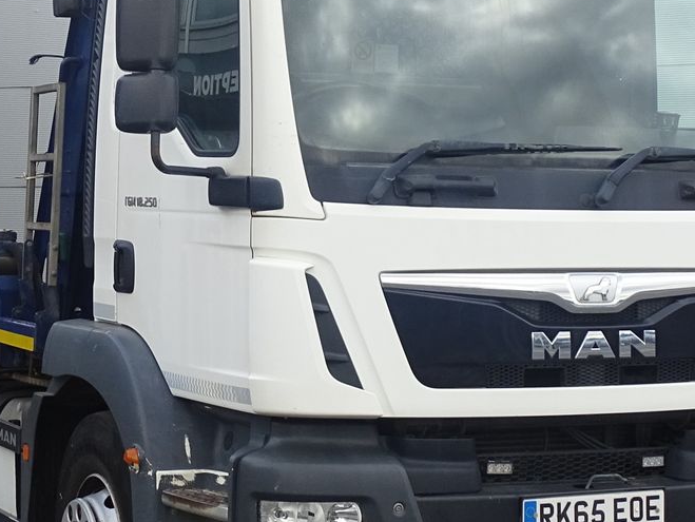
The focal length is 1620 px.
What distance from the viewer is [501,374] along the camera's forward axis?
510 centimetres

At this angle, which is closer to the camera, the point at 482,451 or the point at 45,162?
the point at 482,451

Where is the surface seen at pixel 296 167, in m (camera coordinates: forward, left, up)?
(5.02, 0.16, 0.29)

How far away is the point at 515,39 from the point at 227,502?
1770mm

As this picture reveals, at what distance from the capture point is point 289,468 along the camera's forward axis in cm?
493

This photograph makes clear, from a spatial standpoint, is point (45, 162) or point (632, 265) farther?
point (45, 162)

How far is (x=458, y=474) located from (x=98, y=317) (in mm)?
1618

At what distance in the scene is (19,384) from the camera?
7.09 m

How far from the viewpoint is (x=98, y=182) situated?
19.7 ft

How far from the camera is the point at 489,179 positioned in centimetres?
516

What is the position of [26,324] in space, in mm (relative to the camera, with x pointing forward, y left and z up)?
(6553, 1307, -260)

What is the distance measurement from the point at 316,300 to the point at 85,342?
3.97 feet

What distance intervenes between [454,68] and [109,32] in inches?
55.6

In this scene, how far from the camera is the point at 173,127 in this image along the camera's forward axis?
5121mm

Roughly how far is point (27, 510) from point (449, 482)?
1965 millimetres

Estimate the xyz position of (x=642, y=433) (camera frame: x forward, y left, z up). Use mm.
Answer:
(5430, -965, -566)

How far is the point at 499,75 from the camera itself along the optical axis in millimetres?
5317

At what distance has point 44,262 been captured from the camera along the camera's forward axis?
6.45 meters

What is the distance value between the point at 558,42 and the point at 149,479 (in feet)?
6.48

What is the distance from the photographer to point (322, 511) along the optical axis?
16.2 ft
